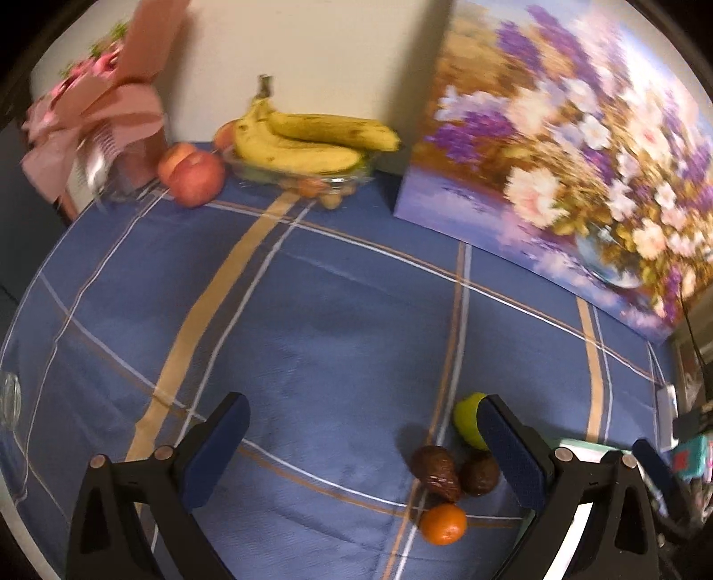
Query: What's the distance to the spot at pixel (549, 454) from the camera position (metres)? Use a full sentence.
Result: In camera coordinates, the spot at pixel (549, 454) has a depth of 0.062 m.
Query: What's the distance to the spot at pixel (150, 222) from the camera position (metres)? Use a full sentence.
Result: In camera coordinates, the spot at pixel (150, 222) has a depth of 0.268 m.
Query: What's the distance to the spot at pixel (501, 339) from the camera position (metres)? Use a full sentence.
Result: In camera coordinates, the spot at pixel (501, 339) has a depth of 0.247 m.
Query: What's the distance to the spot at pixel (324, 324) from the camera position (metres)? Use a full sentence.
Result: In camera coordinates, the spot at pixel (324, 324) has a depth of 0.232 m.
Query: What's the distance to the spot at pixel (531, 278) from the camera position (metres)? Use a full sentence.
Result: In camera coordinates, the spot at pixel (531, 278) has a depth of 0.300 m.
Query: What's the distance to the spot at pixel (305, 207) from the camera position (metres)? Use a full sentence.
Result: In camera coordinates, the spot at pixel (305, 207) has a depth of 0.302 m.
